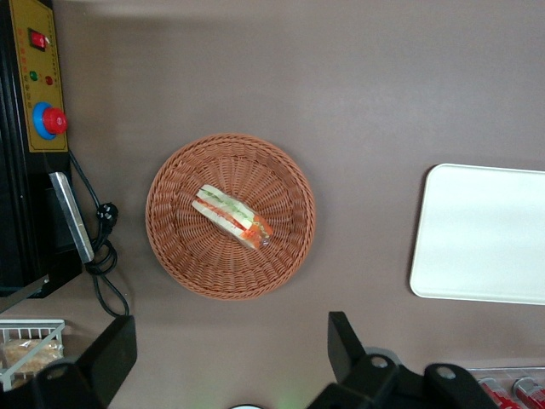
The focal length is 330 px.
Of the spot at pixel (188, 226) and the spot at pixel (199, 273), the spot at pixel (188, 226) is lower.
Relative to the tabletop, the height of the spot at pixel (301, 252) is 5 cm.
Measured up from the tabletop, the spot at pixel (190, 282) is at 6 cm.
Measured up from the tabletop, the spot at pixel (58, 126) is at 6 cm.
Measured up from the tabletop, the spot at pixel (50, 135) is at 7 cm.
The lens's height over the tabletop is 62 cm.
